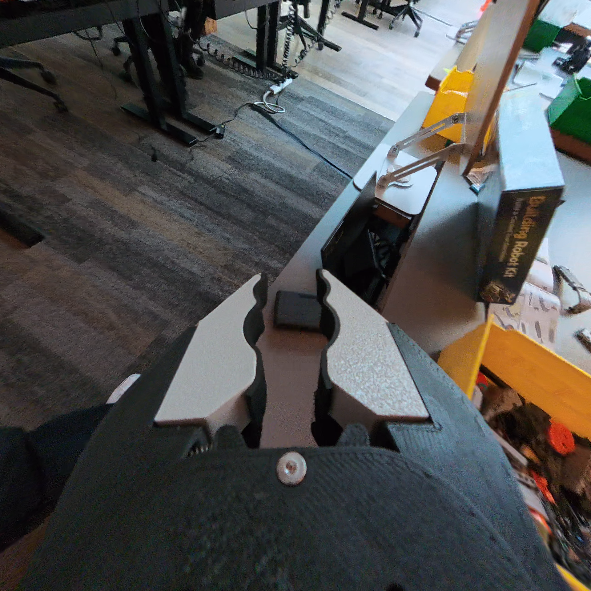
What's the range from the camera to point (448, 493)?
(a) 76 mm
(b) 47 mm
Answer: b
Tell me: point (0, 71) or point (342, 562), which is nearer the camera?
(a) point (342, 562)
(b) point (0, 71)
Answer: a
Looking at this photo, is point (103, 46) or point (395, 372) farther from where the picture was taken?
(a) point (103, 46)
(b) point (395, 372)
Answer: a
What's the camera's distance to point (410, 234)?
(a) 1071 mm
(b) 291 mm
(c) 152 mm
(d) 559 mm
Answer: d
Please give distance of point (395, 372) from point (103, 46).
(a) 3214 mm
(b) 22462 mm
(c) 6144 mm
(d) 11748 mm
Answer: a
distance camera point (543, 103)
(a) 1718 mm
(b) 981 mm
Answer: b
